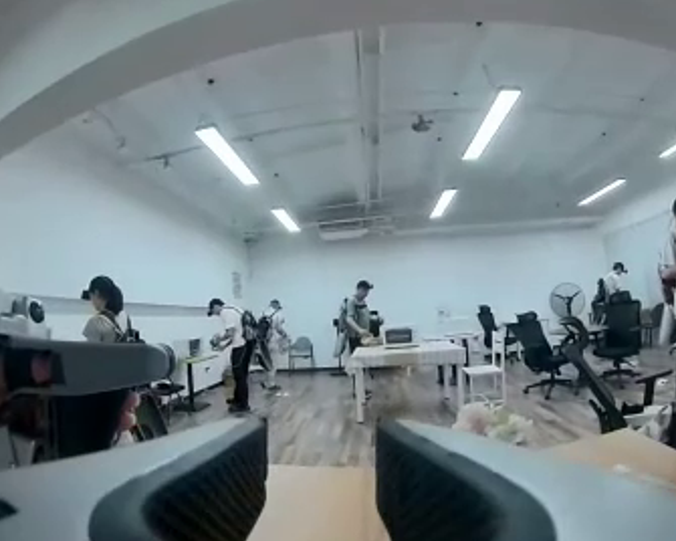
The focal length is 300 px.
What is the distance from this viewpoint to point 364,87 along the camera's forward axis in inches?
109.31

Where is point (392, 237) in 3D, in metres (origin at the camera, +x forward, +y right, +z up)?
(5.822, 1.055, 0.644)

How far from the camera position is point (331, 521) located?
543 millimetres

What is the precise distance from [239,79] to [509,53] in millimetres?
2718

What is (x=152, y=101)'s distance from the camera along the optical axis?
2.45 metres

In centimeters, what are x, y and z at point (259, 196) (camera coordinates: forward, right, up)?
(493.9, -131.7, 124.6)

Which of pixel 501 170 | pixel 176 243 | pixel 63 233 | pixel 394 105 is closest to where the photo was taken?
pixel 63 233

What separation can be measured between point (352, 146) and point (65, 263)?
3548 mm

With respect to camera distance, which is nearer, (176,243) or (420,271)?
(176,243)

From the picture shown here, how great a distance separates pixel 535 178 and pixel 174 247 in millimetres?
6567

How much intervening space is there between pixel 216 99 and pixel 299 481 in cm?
320.0

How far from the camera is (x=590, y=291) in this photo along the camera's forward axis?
17.669 feet

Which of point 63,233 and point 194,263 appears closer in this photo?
point 63,233

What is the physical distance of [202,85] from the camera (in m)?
2.46

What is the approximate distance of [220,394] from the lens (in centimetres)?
453.8

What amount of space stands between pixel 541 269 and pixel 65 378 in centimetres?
693.8

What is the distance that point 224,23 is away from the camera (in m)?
0.78

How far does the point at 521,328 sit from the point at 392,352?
186.2 centimetres

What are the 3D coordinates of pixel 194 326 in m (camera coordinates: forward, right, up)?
(4.394, -2.222, -0.864)

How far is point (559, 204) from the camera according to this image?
5.47 m

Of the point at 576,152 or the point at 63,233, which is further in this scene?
the point at 576,152

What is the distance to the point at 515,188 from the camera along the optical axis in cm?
556.6

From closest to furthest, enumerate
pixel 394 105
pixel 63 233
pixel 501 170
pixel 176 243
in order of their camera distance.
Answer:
pixel 63 233 < pixel 394 105 < pixel 176 243 < pixel 501 170
